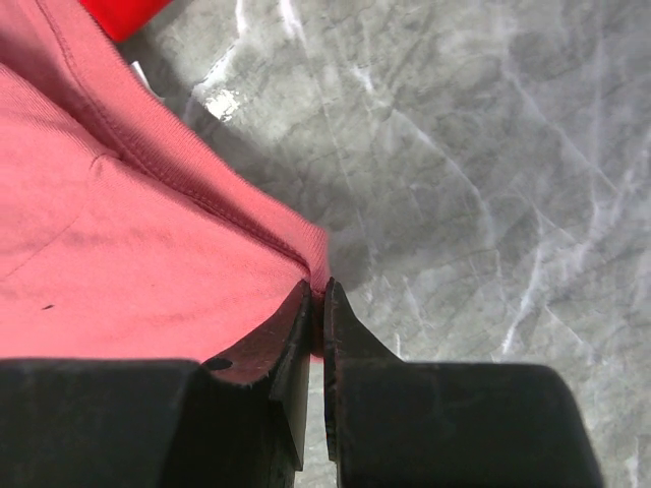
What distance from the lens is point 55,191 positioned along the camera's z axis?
0.144 meters

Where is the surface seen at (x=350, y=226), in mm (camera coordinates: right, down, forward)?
(6, -6, 156)

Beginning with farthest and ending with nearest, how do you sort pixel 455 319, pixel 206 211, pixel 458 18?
pixel 455 319
pixel 206 211
pixel 458 18

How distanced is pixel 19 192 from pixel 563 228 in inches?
8.02

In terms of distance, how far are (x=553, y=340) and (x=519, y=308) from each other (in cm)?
2.4

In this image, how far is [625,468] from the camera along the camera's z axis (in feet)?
0.666

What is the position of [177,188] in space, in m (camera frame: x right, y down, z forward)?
(-0.056, -0.019, 0.144)

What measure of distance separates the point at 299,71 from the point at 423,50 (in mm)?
42

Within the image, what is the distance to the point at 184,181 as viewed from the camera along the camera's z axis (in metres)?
0.142

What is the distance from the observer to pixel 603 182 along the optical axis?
144 mm

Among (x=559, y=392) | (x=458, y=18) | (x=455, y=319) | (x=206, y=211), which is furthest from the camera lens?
(x=455, y=319)

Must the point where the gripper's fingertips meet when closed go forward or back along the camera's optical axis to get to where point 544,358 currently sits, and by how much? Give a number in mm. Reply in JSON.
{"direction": "forward", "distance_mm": 28}

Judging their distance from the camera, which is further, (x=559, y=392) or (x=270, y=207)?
(x=270, y=207)

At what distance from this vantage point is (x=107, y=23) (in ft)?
0.388

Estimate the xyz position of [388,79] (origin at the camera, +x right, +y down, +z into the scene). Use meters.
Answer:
(0.018, -0.055, 0.134)

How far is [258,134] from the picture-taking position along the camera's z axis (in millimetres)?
144

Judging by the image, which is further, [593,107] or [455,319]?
[455,319]

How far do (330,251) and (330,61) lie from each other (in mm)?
70

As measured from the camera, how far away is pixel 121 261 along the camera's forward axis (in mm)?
155

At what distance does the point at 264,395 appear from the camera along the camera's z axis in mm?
50

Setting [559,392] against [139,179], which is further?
[139,179]

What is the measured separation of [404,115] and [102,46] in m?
0.100

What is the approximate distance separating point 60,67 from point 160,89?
30 millimetres

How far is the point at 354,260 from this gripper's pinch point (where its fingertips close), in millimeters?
22

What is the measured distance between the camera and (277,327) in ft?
0.318

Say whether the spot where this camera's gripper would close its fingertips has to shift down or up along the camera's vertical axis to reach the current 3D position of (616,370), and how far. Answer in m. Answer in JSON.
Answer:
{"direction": "down", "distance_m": 0.040}

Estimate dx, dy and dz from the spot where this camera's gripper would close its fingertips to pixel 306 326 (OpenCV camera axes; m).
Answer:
(-0.002, 0.005, -0.040)
